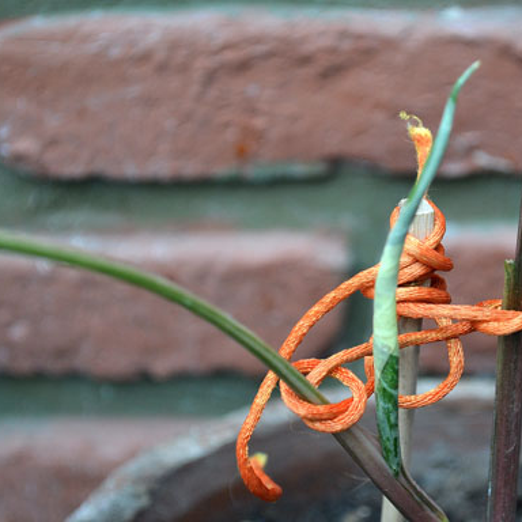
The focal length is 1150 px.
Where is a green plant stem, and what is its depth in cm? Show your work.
Pixel: (390, 282)
Endpoints: (390, 469), (476, 61)
Apparent span = √((476 − 390)² + (469 − 61)²) = 417 px
Real span ≈ 8.1 cm
Depth = focal length × real span / apparent span = 1150 × 8.1 / 417 = 22.3 cm
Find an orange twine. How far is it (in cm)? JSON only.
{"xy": [409, 307], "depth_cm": 23.8}
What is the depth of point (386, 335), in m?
0.222
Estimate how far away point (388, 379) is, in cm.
22.7
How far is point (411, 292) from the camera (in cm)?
23.9
